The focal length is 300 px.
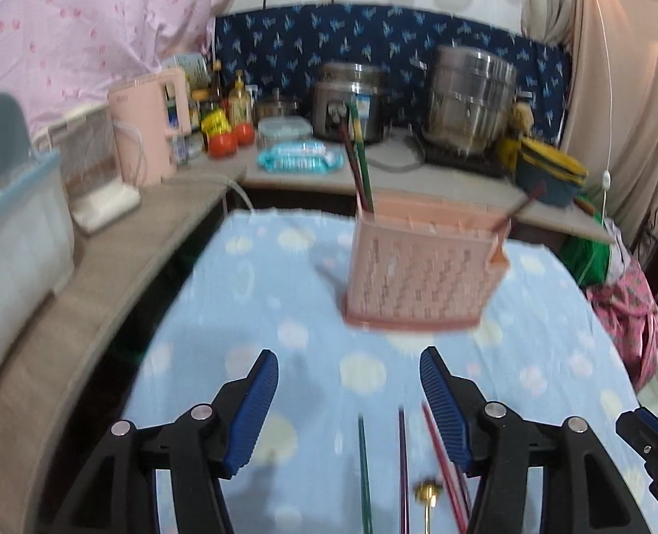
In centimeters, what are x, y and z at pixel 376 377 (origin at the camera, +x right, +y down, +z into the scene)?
(5.0, 11.7, 29.6)

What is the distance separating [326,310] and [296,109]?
90.2cm

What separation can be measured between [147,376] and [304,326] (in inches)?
7.76

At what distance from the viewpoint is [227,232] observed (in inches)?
19.34

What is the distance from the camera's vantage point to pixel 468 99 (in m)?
0.649

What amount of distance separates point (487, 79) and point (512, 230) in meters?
0.447

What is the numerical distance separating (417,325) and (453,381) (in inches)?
10.54

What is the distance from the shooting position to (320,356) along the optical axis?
1.024ft

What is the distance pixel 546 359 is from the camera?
309mm

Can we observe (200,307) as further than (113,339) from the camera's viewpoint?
Yes

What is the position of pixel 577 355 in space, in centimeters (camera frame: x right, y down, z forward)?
(36.6, 13.0, 31.0)

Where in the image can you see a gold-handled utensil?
(427, 531)

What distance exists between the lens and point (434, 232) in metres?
0.261

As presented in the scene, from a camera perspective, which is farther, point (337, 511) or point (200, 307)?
point (200, 307)

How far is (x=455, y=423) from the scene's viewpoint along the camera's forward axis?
73 millimetres

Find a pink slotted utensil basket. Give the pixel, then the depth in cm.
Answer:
(419, 280), 30.2 cm

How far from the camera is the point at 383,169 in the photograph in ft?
2.375

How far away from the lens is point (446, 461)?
0.220 m

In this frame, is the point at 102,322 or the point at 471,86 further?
the point at 471,86
